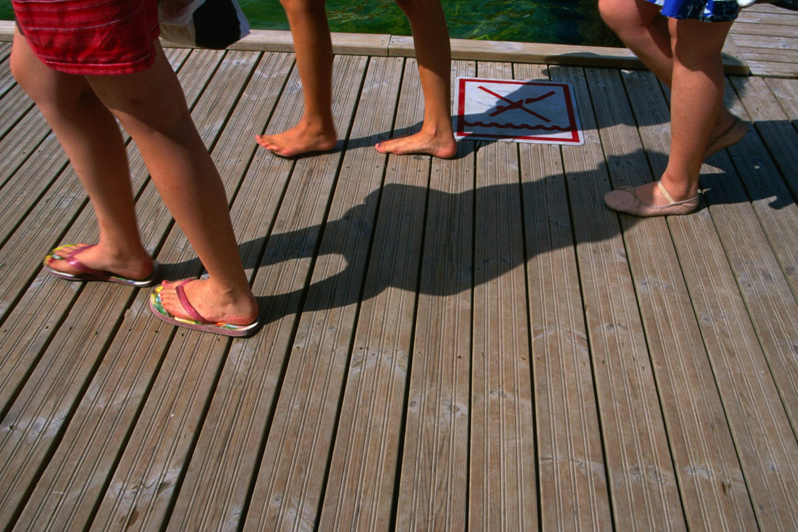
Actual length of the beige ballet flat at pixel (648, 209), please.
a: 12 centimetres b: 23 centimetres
b
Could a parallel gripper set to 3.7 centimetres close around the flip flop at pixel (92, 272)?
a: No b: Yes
a
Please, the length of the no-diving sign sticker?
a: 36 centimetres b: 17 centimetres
a
